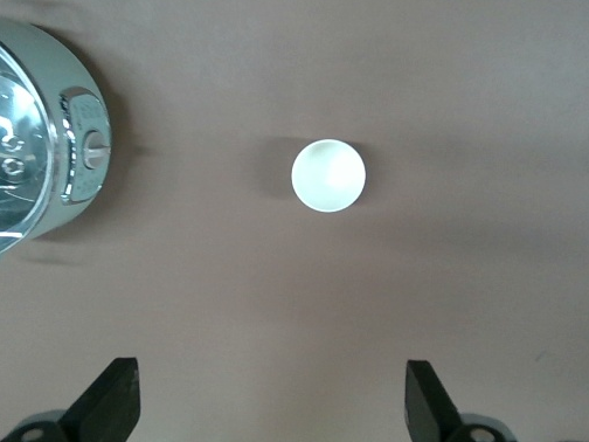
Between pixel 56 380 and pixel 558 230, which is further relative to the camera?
pixel 56 380

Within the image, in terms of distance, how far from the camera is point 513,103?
0.52 m

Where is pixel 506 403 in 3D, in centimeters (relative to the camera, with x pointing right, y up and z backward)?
(30.0, -25.9, -63.7)

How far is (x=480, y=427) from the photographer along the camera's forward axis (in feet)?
0.37

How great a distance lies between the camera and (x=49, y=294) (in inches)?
24.43

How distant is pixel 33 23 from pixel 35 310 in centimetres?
37.3

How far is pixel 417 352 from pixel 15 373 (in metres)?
0.58

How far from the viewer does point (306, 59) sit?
52.0 centimetres

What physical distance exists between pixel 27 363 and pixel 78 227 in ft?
0.75

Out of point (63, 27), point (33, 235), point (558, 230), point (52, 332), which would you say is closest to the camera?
point (33, 235)

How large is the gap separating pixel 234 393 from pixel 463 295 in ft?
1.14

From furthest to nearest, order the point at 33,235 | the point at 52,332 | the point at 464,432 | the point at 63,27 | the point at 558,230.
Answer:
the point at 52,332
the point at 558,230
the point at 63,27
the point at 33,235
the point at 464,432

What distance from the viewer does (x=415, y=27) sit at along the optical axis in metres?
0.51

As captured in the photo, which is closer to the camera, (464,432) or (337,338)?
(464,432)

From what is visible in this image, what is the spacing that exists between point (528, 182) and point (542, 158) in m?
0.03

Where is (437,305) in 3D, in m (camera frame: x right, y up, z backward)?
(0.190, -0.112, -0.600)

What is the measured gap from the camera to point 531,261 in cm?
57.7

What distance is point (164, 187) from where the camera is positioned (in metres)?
0.57

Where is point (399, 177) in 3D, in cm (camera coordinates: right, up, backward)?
(12.9, 5.4, -55.4)

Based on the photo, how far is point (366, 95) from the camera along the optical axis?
52.9 centimetres

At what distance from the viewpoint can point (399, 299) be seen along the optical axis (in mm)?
600

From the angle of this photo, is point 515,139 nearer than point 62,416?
No

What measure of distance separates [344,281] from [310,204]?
0.15m
